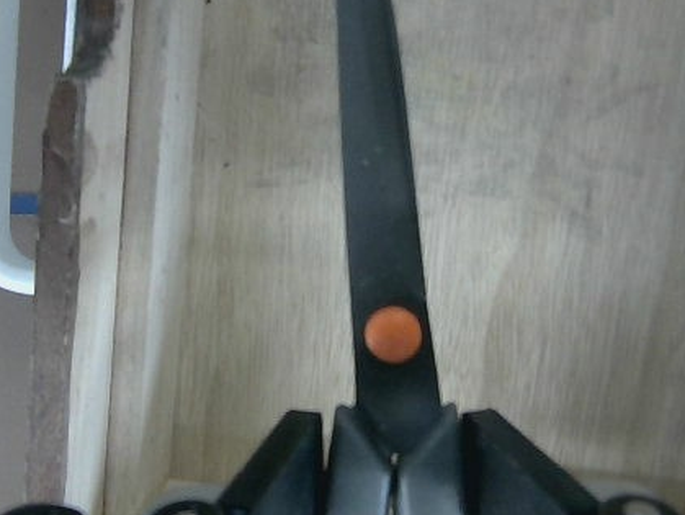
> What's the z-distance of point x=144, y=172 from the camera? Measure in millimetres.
~202 millimetres
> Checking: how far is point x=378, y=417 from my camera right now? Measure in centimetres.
~13.5 centimetres
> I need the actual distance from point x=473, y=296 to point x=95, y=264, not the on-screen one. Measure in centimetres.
~11.5 centimetres
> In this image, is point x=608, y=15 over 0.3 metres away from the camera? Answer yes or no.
no
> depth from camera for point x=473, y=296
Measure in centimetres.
~23.9 centimetres
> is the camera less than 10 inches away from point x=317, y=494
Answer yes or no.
yes
